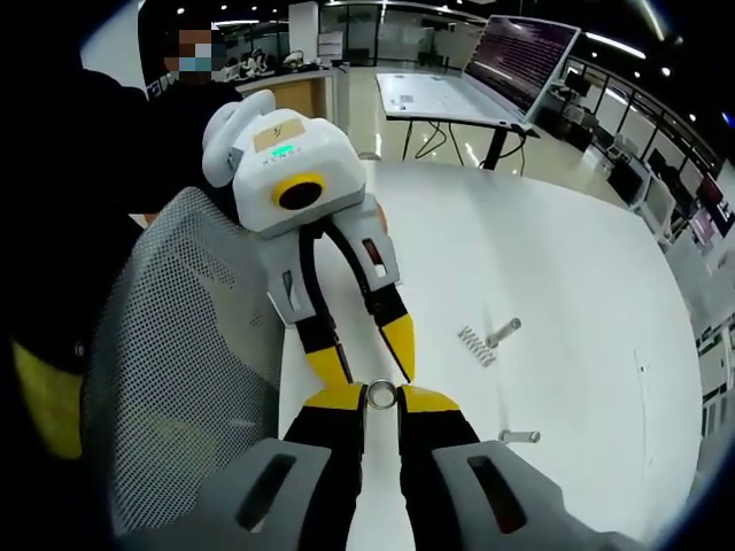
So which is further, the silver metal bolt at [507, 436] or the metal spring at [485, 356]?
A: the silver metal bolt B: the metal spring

B

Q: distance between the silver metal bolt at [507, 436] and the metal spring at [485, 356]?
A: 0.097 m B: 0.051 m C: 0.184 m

A

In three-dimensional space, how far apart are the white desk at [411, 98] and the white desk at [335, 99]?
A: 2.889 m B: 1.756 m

B

